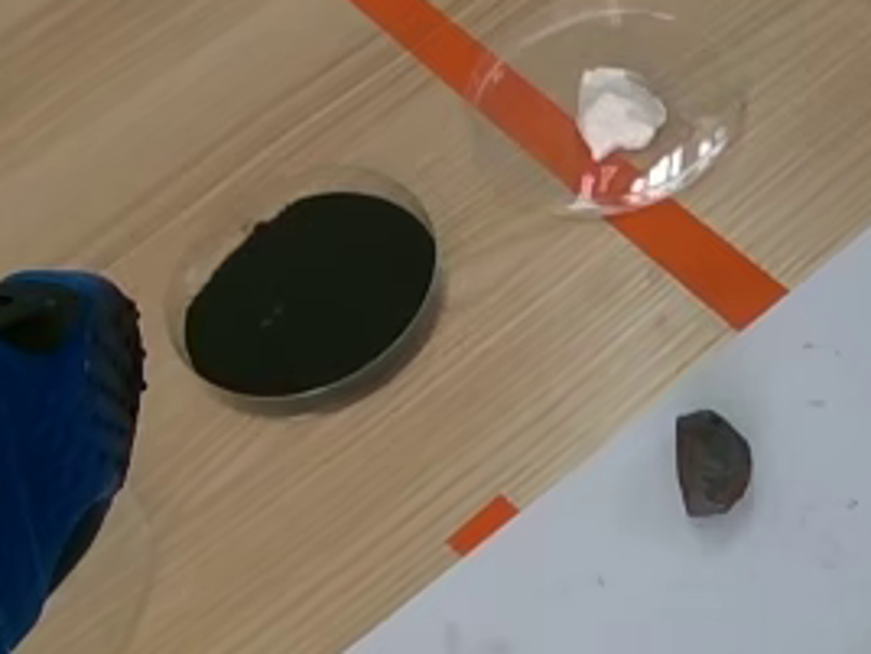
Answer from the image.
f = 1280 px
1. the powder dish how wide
9.1 cm
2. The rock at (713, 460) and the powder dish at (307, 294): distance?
14.7 cm
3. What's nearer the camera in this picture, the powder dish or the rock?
the rock
